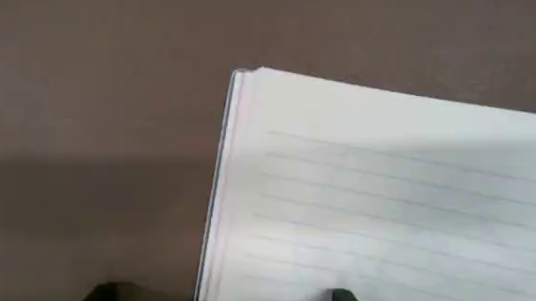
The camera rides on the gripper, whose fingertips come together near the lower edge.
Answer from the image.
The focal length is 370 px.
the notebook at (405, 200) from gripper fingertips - 8.1 centimeters
